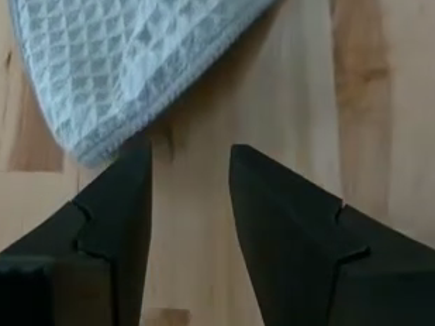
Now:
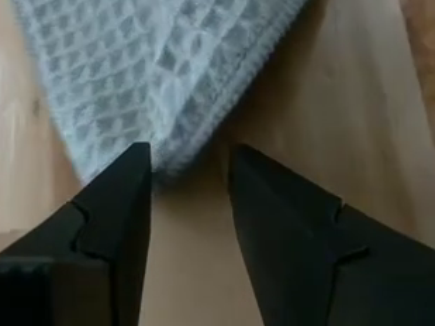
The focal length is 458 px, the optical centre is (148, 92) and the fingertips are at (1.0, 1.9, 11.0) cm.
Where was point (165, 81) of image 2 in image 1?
[140, 52]
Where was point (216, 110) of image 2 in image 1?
[180, 81]
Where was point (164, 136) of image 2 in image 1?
[131, 97]
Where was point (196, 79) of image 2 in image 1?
[167, 54]
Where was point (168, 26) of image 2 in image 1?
[150, 8]
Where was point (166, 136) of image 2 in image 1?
[134, 97]
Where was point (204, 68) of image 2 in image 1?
[176, 46]
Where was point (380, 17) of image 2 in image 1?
[315, 36]
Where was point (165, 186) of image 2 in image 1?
[124, 137]
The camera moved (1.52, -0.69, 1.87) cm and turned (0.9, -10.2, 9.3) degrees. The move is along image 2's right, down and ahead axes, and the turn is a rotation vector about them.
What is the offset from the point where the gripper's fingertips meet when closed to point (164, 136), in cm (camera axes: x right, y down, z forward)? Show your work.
In image 1: (131, 97)
Lens distortion: small
Corrected for the turn = (131, 97) rotated by (-0.9, 10.2, -9.3) degrees = (214, 100)
Shift in x = 214 - 164 = 50 px
Pixels from centre = 214 - 148 = 66 px
Depth = (focal length * move right - pixels from centre * move ahead) / shift = (458 * 1.52 - 66 * 1.87) / 50 = (696.16 - 123.42) / 50 = 572.74 / 50 = 11.5 cm
Right of the camera = (x - centre x) * depth / focal length = (164 - 148) * 11.5 / 458 = 0.4 cm
Down from the camera = (y - centre y) * depth / focal length = (136 - 92) * 11.5 / 458 = 1.1 cm
Offset = (right, down, depth) - fingertips = (0.4, 1.1, 11.5) - (1.0, 1.9, 11.0) = (-0.6, -0.8, 0.5) cm
Between the fingers? maybe
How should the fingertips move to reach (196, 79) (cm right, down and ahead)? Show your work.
In image 1: (167, 54)
Lens distortion: small
Corrected for the turn = (167, 54) rotated by (-0.9, 10.2, -9.3) degrees = (244, 51)
Shift in x = 244 - 196 = 48 px
Pixels from centre = 244 - 148 = 96 px
Depth = (focal length * move right - pixels from centre * move ahead) / shift = (458 * 1.52 - 96 * 1.87) / 48 = (696.16 - 179.52) / 48 = 516.64 / 48 = 10.8 cm
Right of the camera = (x - centre x) * depth / focal length = (196 - 148) * 10.8 / 458 = 1.1 cm
Down from the camera = (y - centre y) * depth / focal length = (79 - 92) * 10.8 / 458 = -0.3 cm
Offset = (right, down, depth) - fingertips = (1.1, -0.3, 10.8) - (1.0, 1.9, 11.0) = (0.1, -2.2, -0.2) cm
Between the fingers? no
